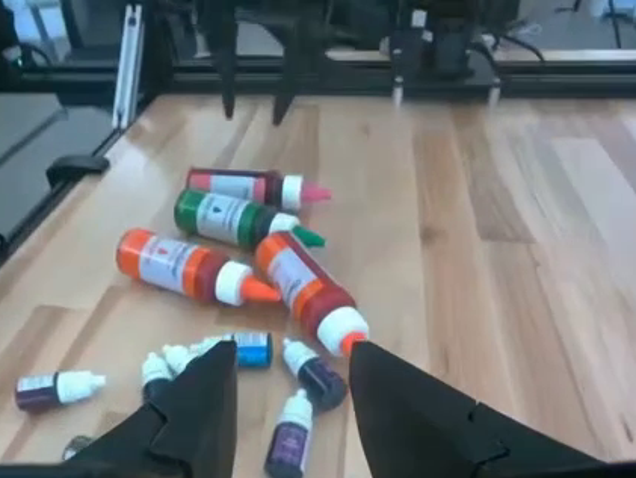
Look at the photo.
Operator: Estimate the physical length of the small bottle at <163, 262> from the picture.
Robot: 115 millimeters
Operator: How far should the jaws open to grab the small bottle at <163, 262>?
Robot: 32 millimeters
